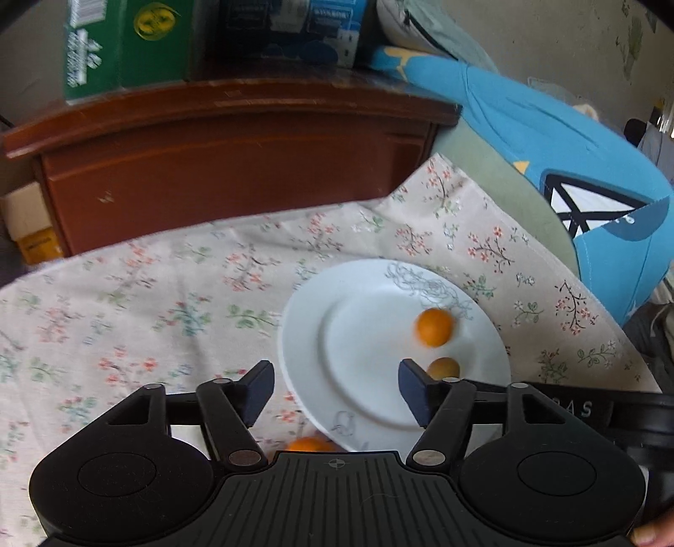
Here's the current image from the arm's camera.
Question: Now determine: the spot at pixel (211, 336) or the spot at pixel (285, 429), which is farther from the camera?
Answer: I think the spot at pixel (211, 336).

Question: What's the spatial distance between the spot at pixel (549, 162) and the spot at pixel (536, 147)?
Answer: Just about 2.1 cm.

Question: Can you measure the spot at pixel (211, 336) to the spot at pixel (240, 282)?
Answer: It comes to 6.3 cm.

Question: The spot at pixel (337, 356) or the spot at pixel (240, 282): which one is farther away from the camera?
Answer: The spot at pixel (240, 282), it's more distant.

